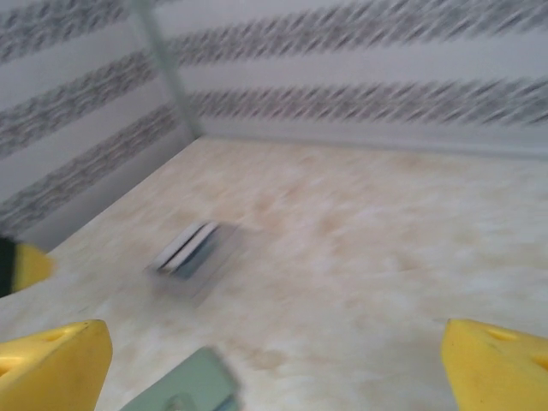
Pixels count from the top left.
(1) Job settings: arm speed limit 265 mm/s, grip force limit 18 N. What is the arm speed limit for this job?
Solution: 265 mm/s
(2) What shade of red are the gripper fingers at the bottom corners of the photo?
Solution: They aren't red; the gripper fingers are yellow.
(3) For a student exercise: find the displacement, in the gripper frame, from the fingertips to the spot at column 184, row 390. I need it in inches. Round it.
Solution: left by 4 / down by 9 / forward by 6
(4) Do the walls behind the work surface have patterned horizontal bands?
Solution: Yes, they do.
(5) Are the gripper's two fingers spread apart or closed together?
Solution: Spread apart
(6) Determine the axial distance between the fingertips and the spot at column 193, row 248. I need it in inches. Round it. Just the number.
Solution: 13
